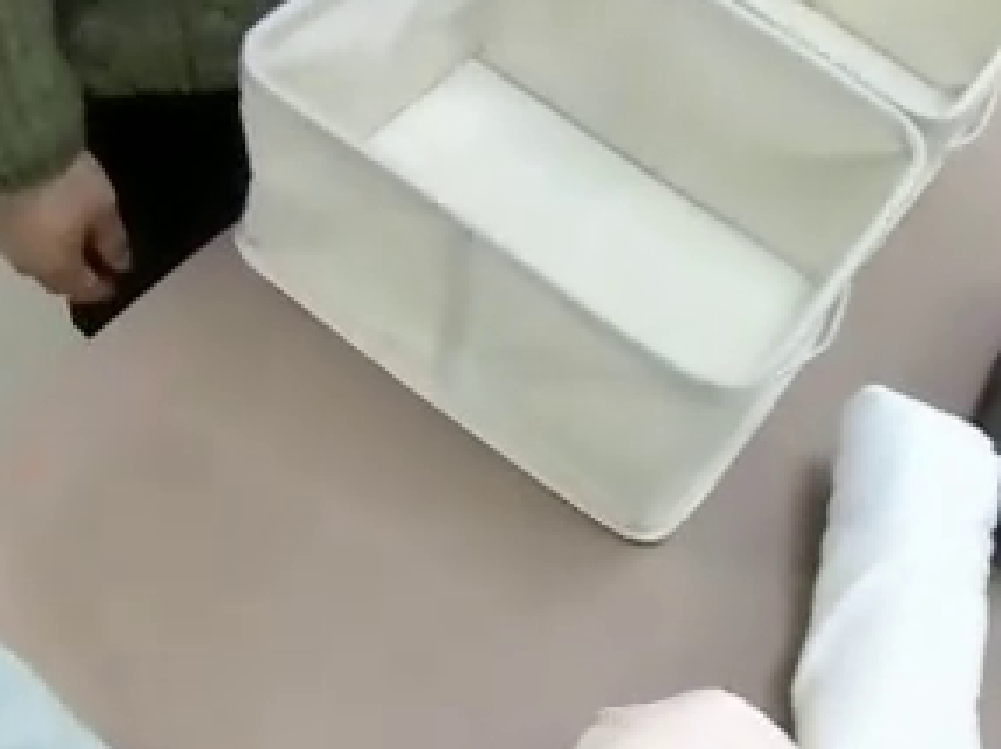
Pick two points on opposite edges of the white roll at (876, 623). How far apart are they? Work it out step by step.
Physical span ≈ 8.3 cm
Opposite edges: (811, 619), (985, 630)
Span in pixels = √((985 − 811)² + (630 − 619)²) = 174 px
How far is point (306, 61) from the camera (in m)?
0.590
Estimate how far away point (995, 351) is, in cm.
74.6
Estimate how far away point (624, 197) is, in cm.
72.3
